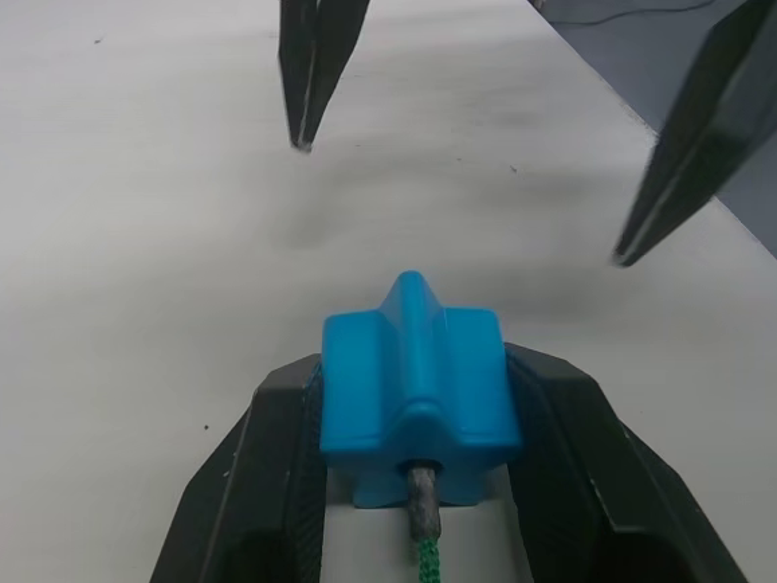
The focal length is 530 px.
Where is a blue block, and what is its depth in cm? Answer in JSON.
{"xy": [419, 400], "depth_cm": 7.2}
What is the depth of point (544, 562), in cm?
7.2
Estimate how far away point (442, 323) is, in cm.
9.0
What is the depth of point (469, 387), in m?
0.08
